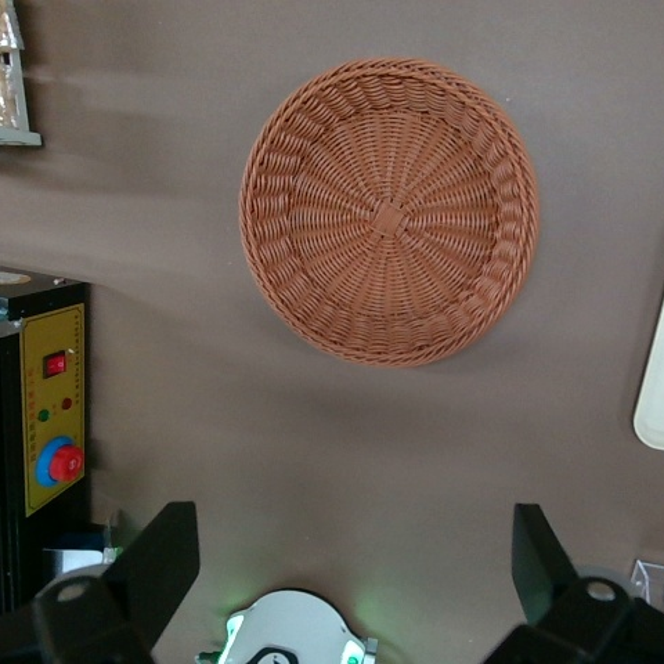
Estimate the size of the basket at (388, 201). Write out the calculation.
True size ~ 28.8 cm
Edges: (389, 60), (389, 365)
Size in pixels = 365 - 60 = 305 px
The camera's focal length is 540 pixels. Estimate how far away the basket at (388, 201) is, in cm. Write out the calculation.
Distance from the camera = focal length * true size / size in pixels = 540 * 28.8 / 305 = 51.0 cm
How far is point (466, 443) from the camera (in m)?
0.624
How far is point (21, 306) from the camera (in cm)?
53.1
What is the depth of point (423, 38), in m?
0.524
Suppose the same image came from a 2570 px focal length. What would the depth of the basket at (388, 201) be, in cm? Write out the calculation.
Distance from the camera = focal length * true size / size in pixels = 2570 * 28.8 / 305 = 242.7 cm
